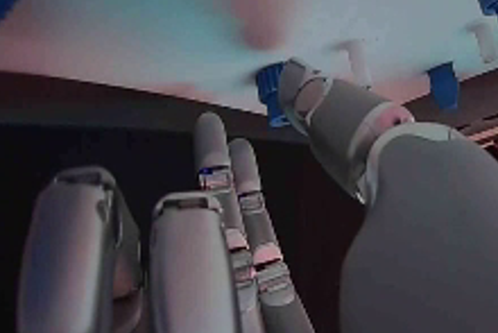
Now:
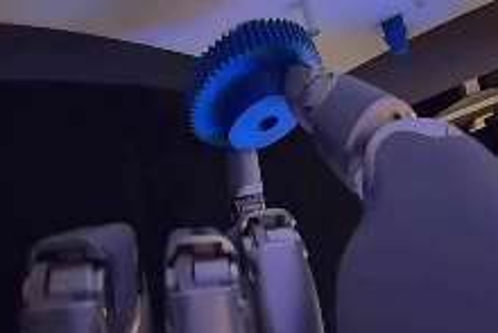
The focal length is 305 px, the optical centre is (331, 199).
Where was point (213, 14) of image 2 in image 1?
[233, 53]
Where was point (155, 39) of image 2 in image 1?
[148, 81]
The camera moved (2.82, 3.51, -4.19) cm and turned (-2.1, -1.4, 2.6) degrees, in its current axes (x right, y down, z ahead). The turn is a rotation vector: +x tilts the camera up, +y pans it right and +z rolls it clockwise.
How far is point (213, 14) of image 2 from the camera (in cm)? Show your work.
In image 1: (233, 53)
Lens distortion: too large to triangulate
Depth by eye ≈ 15.4 cm
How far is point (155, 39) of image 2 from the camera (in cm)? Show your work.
In image 1: (148, 81)
Lens distortion: too large to triangulate
Depth by eye ≈ 15.1 cm
